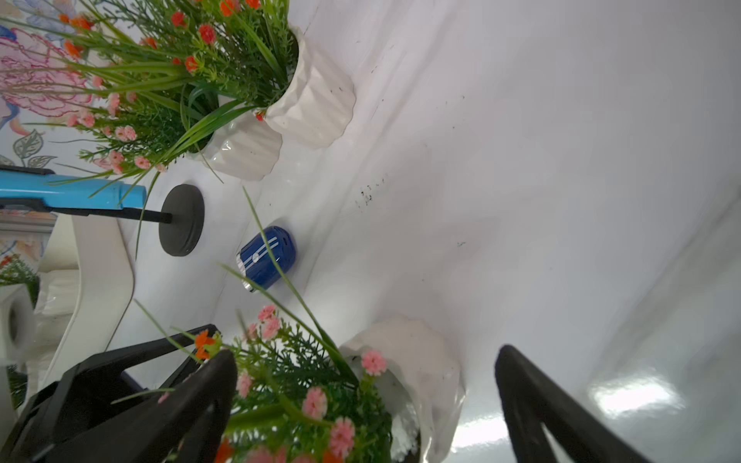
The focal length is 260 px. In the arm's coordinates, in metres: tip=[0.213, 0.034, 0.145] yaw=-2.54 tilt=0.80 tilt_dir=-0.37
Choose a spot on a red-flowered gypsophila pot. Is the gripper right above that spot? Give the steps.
Red-flowered gypsophila pot: at (310, 114)
Spot straight below the gripper: (446, 315)
Offset right in the image ~ -0.108 m
Offset up in the image ~ 0.168 m
Image right, in the arm's axes = (cos(yaw), sin(yaw)) = (cos(-2.54), sin(-2.54)) = (-0.824, -0.566)
Image up, in the arm's axes = (-sin(yaw), cos(yaw)) = (0.566, -0.824)
Move = offset right * image right + offset up * image up = -0.108 * (-0.824, -0.566) + 0.168 * (0.566, -0.824) = (0.184, -0.077) m
New position = tip + move = (0.213, 0.034) + (0.184, -0.077) = (0.397, -0.043) m
Distance to move = sqrt(0.184**2 + (-0.077)**2) = 0.199 m
Lined up (within 0.02 m)? 0.199 >= 0.02, so no
